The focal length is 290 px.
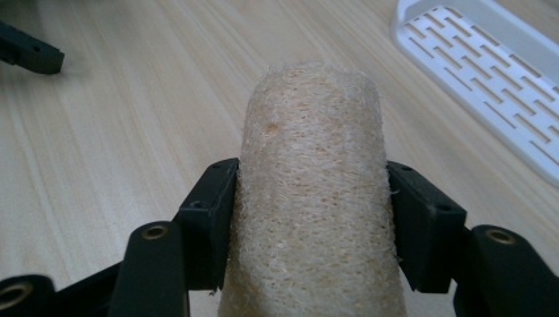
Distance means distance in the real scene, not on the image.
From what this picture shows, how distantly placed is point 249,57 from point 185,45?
46 mm

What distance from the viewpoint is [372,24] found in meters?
0.200

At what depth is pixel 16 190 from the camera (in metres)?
0.150

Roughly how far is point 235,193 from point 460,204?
0.121 m

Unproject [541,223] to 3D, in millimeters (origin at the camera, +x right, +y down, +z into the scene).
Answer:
(130, 32, 140)

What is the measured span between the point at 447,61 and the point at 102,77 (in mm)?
223

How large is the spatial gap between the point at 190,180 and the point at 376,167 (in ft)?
0.340

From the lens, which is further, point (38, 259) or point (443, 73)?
point (443, 73)

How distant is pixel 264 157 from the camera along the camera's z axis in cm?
7.9

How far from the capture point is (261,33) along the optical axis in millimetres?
197

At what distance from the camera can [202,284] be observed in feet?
0.238

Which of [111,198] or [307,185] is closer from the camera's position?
[307,185]

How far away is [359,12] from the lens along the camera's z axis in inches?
8.07

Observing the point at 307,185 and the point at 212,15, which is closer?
the point at 307,185

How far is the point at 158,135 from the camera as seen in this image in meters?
0.164

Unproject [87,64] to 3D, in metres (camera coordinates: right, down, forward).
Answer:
(-0.126, -0.063, 0.187)

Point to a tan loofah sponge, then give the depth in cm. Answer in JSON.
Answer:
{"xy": [310, 192], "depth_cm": 7.2}

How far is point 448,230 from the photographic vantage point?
0.221 ft
